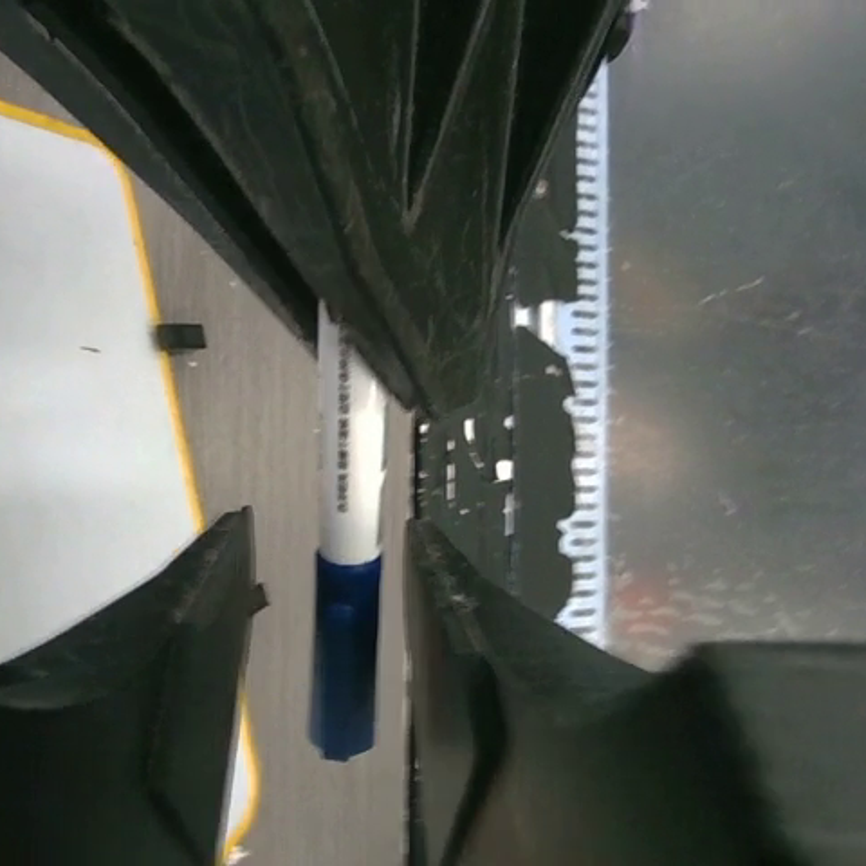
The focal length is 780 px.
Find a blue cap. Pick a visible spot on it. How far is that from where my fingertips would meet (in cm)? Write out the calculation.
Where the fingertips would meet: at (323, 531), depth ~ 14.9 cm
Blue cap: at (345, 648), depth ~ 12.2 cm
Forward = object depth - fingertip depth = 12.2 - 14.9 = -2.7 cm
Right of the fingertips ~ 0.4 cm
Down from the fingertips ~ 1.5 cm
Total distance = sqrt(forward**2 + right**2 + down**2) = sqrt((-2.7)**2 + 0.4**2 + 1.5**2) = 3.1 cm
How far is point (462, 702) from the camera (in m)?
0.081
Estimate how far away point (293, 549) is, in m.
0.438
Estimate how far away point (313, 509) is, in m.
0.441
